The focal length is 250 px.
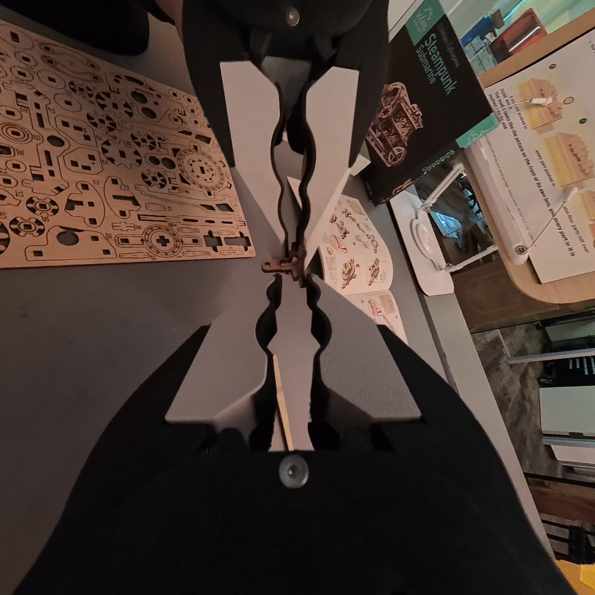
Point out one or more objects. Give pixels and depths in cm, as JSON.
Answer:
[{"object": "dark model box", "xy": [418, 112], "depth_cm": 33.7}, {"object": "assembly", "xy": [289, 267], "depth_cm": 14.2}, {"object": "open instruction booklet", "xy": [354, 257], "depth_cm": 29.4}, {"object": "thin pale wooden strip", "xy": [283, 402], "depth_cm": 19.5}]

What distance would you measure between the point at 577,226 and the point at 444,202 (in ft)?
12.385

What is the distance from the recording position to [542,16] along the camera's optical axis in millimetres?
2828

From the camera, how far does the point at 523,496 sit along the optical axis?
0.429 m

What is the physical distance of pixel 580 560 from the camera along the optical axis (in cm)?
135.5

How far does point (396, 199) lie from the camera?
0.473 metres

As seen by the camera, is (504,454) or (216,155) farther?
(504,454)

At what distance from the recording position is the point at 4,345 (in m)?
0.117

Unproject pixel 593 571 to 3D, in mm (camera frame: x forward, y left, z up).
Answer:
(233, -277, -256)

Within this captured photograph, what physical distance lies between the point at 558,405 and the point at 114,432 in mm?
4948

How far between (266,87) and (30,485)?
206 millimetres

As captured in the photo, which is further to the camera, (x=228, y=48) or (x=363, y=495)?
(x=228, y=48)

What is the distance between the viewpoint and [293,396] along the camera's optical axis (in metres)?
0.206

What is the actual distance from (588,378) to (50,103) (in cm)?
549.6

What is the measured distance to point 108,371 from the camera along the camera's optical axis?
13.8 centimetres

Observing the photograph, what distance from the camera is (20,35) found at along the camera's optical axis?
16.0 cm

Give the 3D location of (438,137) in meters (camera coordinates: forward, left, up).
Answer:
(0.322, -0.182, 0.207)

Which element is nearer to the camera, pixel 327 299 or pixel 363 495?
pixel 363 495
